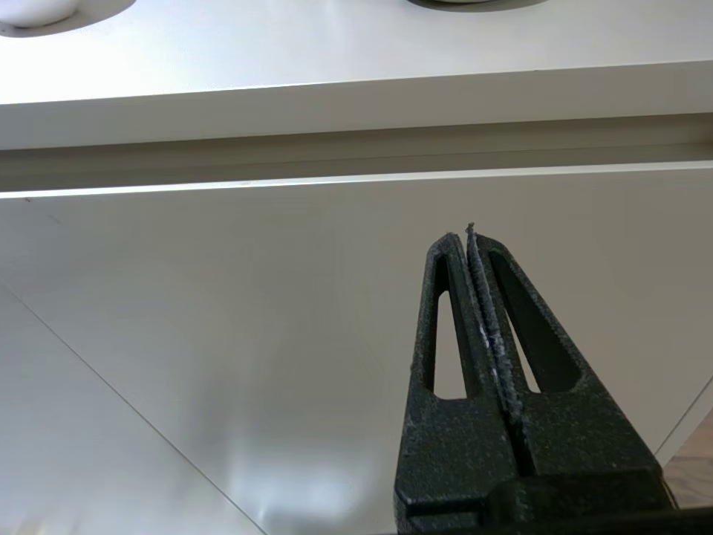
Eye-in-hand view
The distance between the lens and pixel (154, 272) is 34 centimeters.
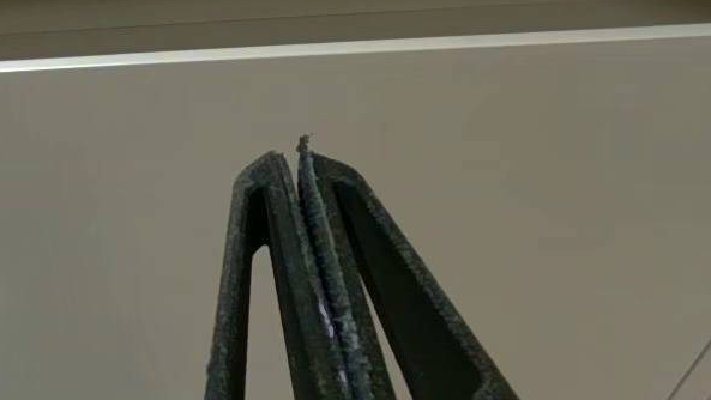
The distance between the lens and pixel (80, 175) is 28 centimeters.
